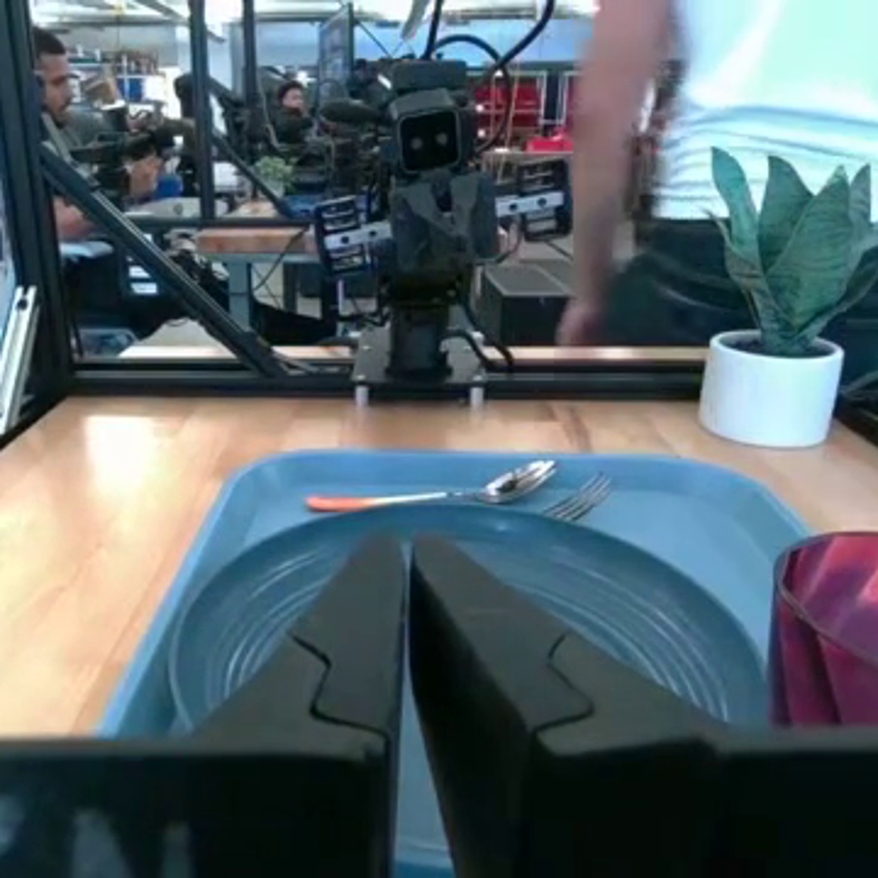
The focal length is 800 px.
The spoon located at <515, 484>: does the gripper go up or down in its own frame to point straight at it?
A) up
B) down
B)
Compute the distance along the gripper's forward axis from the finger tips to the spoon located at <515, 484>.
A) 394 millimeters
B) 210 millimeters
A)
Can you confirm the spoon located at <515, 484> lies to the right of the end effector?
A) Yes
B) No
A)
